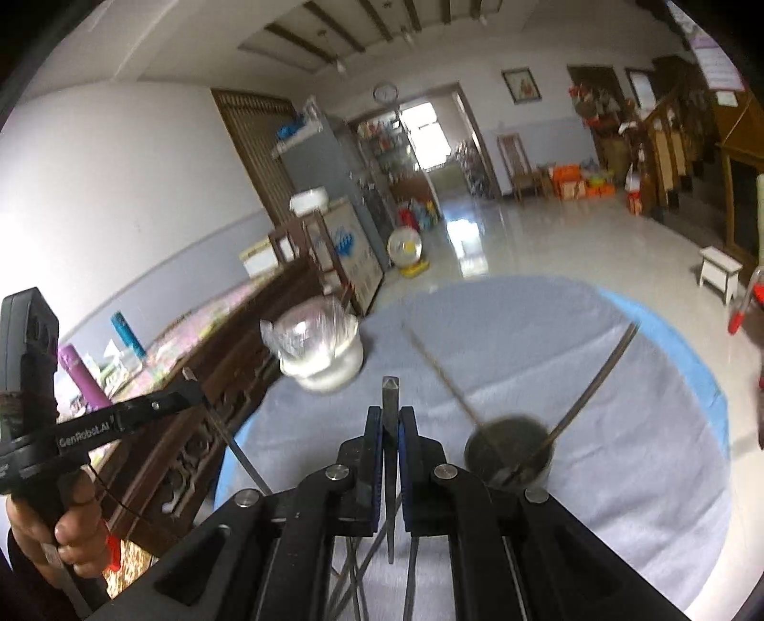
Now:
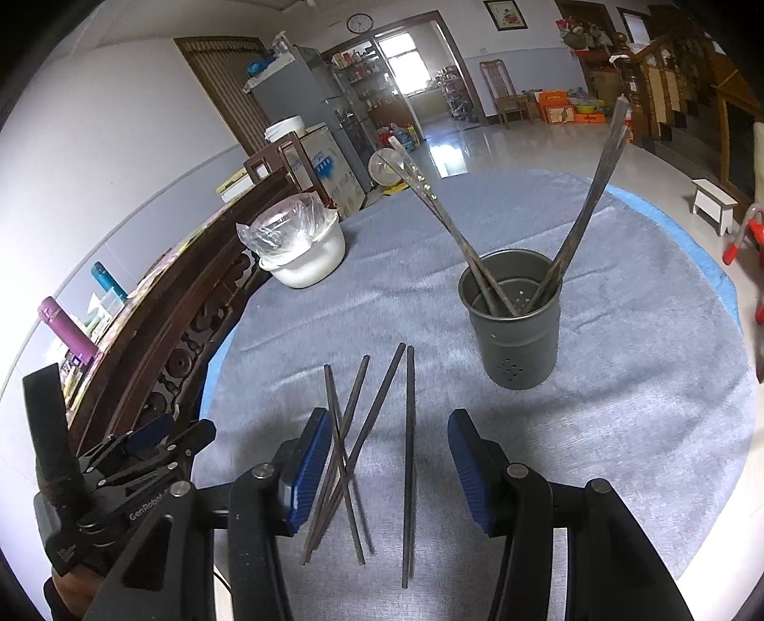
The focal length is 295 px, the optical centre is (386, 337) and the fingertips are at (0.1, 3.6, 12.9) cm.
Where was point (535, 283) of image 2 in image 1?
[531, 449]
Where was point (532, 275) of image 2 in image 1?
[530, 441]
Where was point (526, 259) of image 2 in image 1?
[526, 428]
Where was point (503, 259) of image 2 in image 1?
[505, 427]
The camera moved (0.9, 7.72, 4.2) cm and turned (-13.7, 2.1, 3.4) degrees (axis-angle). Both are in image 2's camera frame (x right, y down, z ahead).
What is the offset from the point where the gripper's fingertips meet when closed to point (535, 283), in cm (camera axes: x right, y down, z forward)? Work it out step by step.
Match in image 1: (531, 449)
Lens distortion: too large to triangulate
Estimated depth ≈ 22.6 cm
Right of the camera ≈ 12.7 cm
Down from the camera ≈ -4.6 cm
Offset = (right, down, depth) - fingertips = (12.7, -4.6, 22.6) - (0.1, 3.6, 12.9) = (12.6, -8.2, 9.7) cm
Is that point where the fingertips would close? no
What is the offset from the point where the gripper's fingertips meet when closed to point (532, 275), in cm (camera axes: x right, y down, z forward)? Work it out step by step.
Match in image 1: (530, 441)
Lens distortion: too large to triangulate
Estimated depth ≈ 22.3 cm
Right of the camera ≈ 12.3 cm
Down from the camera ≈ -5.2 cm
Offset = (right, down, depth) - fingertips = (12.3, -5.2, 22.3) - (0.1, 3.6, 12.9) = (12.2, -8.8, 9.4) cm
Is that point where the fingertips would close? no
